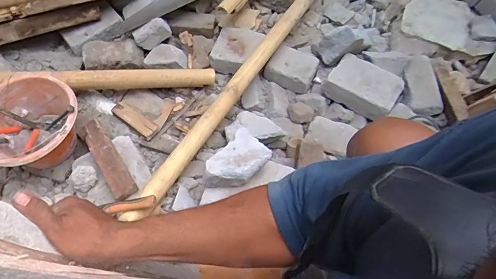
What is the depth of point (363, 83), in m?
1.020
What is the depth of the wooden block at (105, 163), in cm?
94.6
